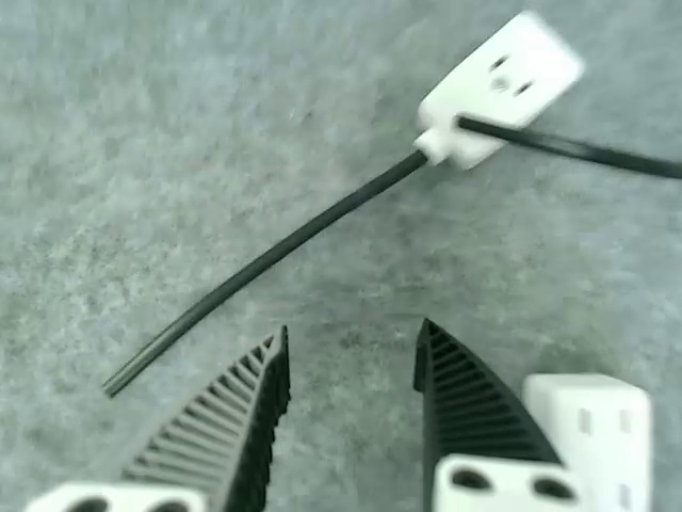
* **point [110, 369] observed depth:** 0.154 m
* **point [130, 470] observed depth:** 0.078 m
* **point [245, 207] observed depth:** 0.168 m
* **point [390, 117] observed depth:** 0.180 m
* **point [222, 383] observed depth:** 0.102 m
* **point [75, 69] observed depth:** 0.174 m
